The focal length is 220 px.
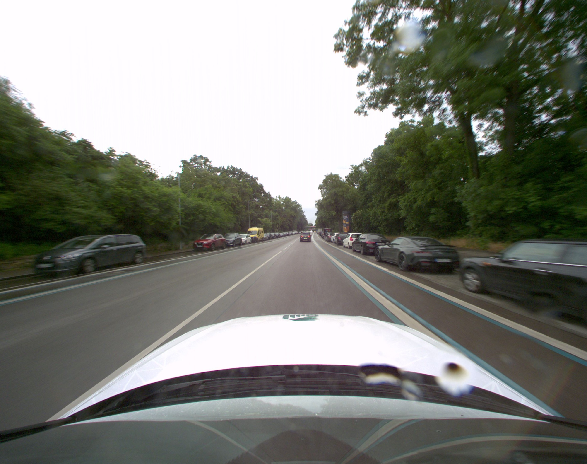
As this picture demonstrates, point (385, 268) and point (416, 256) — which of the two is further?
point (385, 268)

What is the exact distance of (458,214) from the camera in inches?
712

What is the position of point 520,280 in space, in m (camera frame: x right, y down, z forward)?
(4.41, 0.97, 4.34)

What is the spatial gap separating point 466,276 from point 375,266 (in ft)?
13.4

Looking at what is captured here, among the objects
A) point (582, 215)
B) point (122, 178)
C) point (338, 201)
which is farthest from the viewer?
point (338, 201)

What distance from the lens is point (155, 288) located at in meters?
6.28

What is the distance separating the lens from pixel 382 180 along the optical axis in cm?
2591

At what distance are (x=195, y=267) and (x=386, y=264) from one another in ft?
29.6

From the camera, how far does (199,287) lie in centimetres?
638

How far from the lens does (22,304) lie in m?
5.18

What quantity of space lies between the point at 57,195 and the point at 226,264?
990 cm

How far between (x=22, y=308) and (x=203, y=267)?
18.3 ft

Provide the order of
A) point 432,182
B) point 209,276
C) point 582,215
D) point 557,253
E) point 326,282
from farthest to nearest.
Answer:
point 432,182, point 582,215, point 209,276, point 326,282, point 557,253

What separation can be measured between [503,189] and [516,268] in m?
10.3

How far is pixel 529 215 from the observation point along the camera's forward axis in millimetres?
11204

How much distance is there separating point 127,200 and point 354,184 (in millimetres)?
44297

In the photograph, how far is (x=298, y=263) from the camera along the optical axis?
10572 mm

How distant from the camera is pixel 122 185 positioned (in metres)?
14.7

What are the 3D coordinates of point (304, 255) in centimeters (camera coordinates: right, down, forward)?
(43, 161, 1455)

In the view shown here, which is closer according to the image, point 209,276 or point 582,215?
point 209,276

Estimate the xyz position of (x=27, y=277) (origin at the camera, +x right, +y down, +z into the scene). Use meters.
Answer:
(-10.97, 1.87, 8.91)

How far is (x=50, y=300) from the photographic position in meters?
5.40

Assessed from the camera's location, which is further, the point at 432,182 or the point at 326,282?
the point at 432,182
